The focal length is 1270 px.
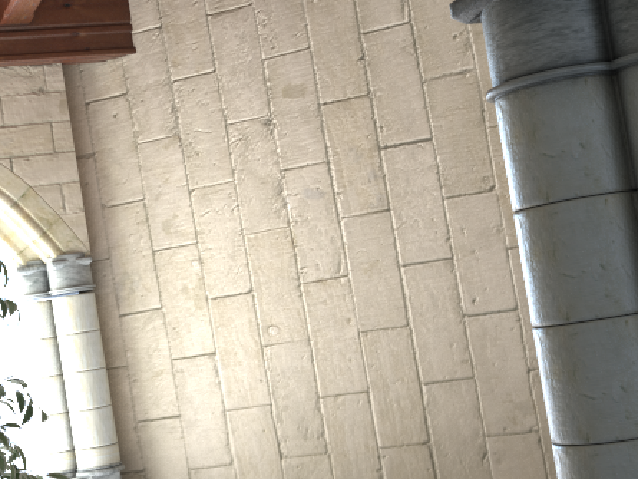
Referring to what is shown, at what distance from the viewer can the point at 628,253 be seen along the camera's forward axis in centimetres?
240

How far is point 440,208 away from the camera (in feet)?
23.5

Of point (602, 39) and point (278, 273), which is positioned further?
point (278, 273)

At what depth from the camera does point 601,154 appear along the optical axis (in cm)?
241

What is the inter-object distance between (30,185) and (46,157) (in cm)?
20

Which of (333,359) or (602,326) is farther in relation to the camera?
(333,359)

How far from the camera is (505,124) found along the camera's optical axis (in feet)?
8.20

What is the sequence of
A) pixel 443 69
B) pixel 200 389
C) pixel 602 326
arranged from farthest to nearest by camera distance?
pixel 200 389
pixel 443 69
pixel 602 326

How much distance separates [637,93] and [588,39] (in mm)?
141

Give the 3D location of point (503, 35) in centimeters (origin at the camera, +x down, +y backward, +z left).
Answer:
(-39, -247, -36)

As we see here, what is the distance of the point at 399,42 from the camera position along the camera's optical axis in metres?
7.24

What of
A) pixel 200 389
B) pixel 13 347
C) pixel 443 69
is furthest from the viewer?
pixel 13 347

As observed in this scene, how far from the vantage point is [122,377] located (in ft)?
26.0

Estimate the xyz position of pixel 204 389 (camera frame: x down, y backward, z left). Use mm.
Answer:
(913, -7712, 698)

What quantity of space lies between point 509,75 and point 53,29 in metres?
5.67

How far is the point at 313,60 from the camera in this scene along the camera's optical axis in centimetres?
744

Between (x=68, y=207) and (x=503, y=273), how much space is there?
8.78 feet

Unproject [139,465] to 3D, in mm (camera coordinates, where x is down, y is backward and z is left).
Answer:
(1408, -7884, 1116)

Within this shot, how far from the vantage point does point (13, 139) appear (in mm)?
7663

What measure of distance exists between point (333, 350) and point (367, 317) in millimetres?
290

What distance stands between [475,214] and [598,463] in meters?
4.74

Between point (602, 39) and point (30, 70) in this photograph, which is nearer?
point (602, 39)

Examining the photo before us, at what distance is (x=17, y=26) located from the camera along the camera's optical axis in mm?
7616
